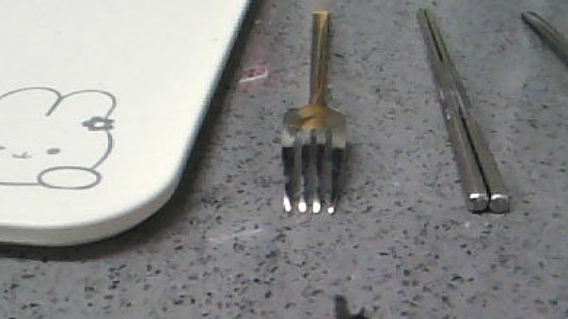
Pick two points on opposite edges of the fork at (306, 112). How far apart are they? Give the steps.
Actual size ≈ 2.0 cm
Edge pixels: (286, 112), (340, 112)
Apparent size = 340 - 286 = 54 px
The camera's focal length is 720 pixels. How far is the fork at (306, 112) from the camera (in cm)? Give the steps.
Depth = focal length × actual size / apparent size = 720 × 2.0 / 54 = 26.7 cm
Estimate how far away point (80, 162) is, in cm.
25.4
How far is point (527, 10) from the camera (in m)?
0.41
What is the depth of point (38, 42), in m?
0.34
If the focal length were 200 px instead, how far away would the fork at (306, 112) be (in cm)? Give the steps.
Depth = focal length × actual size / apparent size = 200 × 2.0 / 54 = 7.4 cm
